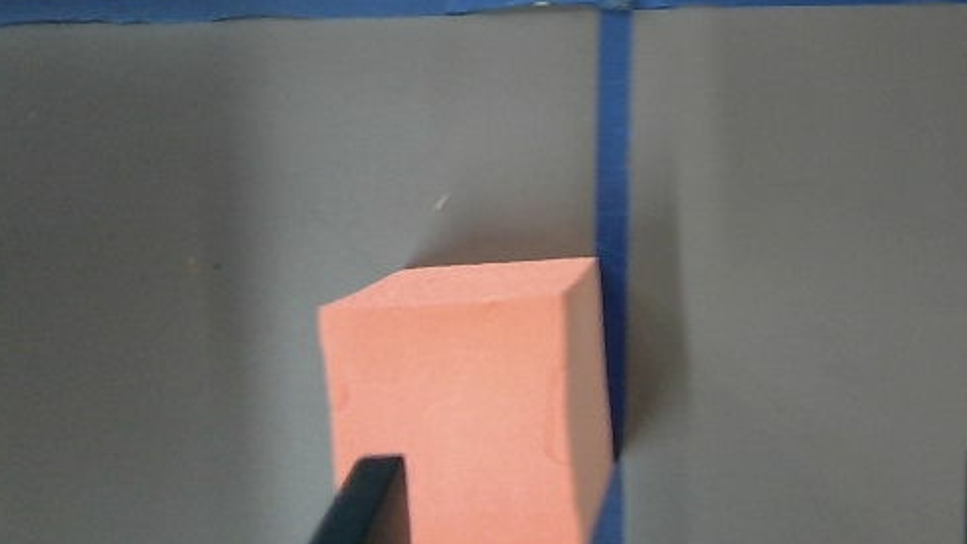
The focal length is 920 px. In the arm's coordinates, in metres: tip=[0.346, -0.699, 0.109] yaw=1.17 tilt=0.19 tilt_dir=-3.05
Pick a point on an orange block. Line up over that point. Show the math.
Orange block: at (465, 368)
Going straight down, the gripper lands at: (691, 360)
Error right in the image: about -0.052 m
Error up in the image: about 0.007 m
Image right, in the arm's axes = (cos(yaw), sin(yaw)) = (cos(1.17), sin(1.17)) = (0.390, 0.921)
Image up, in the arm's axes = (-sin(yaw), cos(yaw)) = (-0.921, 0.390)
Move = error right * image right + error up * image up = -0.052 * (0.390, 0.921) + 0.007 * (-0.921, 0.390) = (-0.027, -0.045) m
New position = tip + move = (0.346, -0.699) + (-0.027, -0.045) = (0.319, -0.744) m
Distance to move = sqrt((-0.027)^2 + (-0.045)^2) = 0.052 m
Lined up to begin with (within 0.02 m)? 0.052 >= 0.02, so no
